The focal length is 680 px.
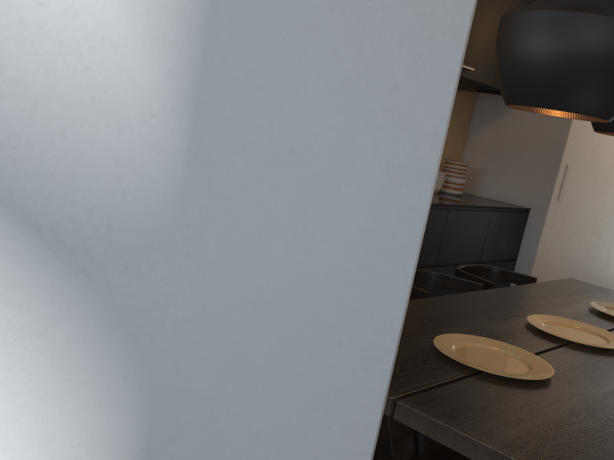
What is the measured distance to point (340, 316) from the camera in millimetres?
263

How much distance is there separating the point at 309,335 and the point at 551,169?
5541mm

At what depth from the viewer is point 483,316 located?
2555 mm

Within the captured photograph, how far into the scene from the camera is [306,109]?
0.22m

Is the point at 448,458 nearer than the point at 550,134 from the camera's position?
Yes

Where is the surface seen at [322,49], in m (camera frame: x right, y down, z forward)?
(0.00, -0.06, 0.22)

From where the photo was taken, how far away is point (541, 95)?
5.82 feet

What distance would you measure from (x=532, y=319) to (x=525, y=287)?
2.29 feet

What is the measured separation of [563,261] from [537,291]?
2.95 meters

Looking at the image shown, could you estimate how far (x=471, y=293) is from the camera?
292 cm

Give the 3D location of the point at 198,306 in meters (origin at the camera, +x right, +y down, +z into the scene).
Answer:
(-0.03, 0.02, 0.21)

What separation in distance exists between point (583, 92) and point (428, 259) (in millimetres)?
2888

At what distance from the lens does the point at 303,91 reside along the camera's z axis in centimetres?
22

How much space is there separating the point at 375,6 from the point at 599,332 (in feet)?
8.66

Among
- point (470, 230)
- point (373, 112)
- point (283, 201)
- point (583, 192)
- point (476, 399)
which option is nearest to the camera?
point (283, 201)

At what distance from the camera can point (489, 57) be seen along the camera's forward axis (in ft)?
16.2

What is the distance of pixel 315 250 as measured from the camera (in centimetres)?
24

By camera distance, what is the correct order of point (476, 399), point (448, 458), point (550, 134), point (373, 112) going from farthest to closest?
point (550, 134), point (448, 458), point (476, 399), point (373, 112)

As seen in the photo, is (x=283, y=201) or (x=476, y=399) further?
(x=476, y=399)

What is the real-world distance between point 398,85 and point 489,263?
5196mm

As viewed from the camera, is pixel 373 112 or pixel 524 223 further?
pixel 524 223

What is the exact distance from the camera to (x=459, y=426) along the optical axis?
59.2 inches

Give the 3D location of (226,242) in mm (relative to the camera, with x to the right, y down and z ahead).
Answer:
(-25, 4, 208)
